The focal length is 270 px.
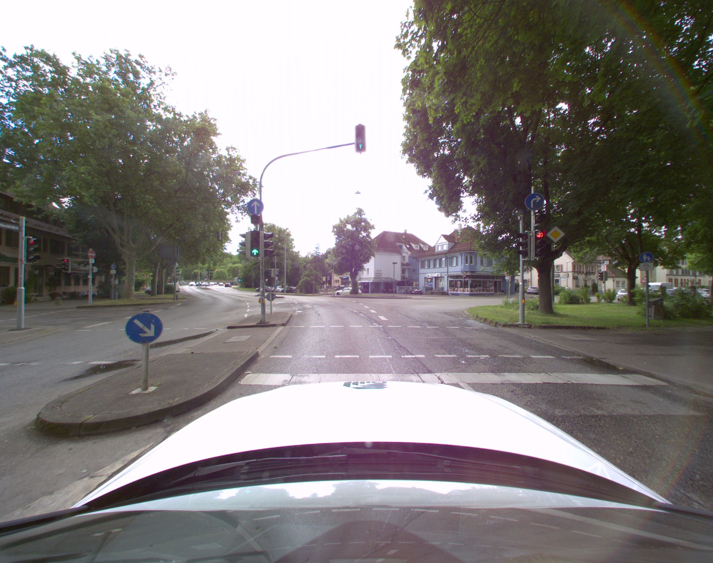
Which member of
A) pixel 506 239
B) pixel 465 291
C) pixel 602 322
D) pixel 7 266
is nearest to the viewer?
pixel 602 322

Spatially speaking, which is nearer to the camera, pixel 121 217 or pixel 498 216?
pixel 498 216

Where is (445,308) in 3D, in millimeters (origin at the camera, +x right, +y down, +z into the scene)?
(5660, 1922, 18022)

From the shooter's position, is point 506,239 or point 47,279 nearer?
point 506,239

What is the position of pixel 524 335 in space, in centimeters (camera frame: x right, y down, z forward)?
(496, 166, 813)

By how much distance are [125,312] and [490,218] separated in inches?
887

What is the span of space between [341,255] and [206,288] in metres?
57.7

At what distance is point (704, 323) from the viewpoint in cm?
1136

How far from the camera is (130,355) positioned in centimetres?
610

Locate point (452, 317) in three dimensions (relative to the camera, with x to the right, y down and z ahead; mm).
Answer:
(4308, 1770, 12646)

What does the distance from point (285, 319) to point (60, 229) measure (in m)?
34.5

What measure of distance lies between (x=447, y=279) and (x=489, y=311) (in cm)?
3272

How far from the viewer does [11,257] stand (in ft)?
69.9

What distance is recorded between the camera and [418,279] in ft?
177

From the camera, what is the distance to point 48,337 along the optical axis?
828cm

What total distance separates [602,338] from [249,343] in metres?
9.96

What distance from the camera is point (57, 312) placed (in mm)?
16461

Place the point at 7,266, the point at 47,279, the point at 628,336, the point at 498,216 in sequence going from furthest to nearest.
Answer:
the point at 47,279, the point at 7,266, the point at 498,216, the point at 628,336

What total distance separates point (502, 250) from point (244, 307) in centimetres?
1608

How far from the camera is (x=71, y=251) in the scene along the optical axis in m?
29.4

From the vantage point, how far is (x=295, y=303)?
849 inches

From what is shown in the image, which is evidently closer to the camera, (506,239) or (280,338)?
(280,338)

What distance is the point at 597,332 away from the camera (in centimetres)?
890
